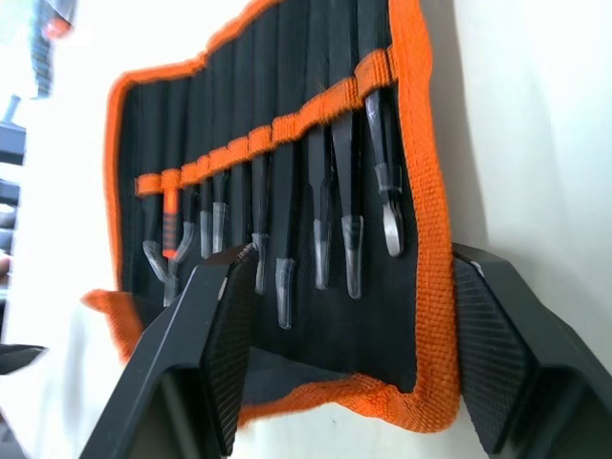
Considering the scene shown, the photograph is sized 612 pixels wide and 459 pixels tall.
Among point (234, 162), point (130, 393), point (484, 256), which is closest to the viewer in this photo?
point (130, 393)

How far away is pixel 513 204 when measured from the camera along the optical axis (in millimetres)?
93

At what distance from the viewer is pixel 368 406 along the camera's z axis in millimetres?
92

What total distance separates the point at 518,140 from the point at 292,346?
88 mm

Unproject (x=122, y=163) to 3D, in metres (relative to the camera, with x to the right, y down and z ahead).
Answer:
(-0.094, -0.032, 0.191)

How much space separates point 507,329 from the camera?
6.0 centimetres

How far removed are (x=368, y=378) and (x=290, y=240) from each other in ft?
0.16

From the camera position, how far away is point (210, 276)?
0.235 ft

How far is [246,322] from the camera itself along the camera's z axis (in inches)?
3.24

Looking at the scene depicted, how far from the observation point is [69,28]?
0.50 metres

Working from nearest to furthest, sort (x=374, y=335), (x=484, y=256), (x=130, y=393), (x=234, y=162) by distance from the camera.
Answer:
1. (x=130, y=393)
2. (x=484, y=256)
3. (x=374, y=335)
4. (x=234, y=162)

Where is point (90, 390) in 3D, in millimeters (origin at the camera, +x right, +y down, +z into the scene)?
(-174, 132, 297)

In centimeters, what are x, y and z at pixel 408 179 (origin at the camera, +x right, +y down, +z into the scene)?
(2.5, -1.2, 9.2)

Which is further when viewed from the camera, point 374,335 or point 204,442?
point 374,335

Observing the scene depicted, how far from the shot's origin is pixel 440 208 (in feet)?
0.27

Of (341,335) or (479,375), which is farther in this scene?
(341,335)

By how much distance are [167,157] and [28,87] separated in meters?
0.56

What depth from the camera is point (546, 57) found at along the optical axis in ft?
0.30

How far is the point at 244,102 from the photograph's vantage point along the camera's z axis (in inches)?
5.70

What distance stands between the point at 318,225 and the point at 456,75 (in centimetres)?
5.9

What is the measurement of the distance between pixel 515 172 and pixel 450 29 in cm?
4.9

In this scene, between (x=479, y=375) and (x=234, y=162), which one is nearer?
(x=479, y=375)

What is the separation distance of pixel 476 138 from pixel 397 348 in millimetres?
60
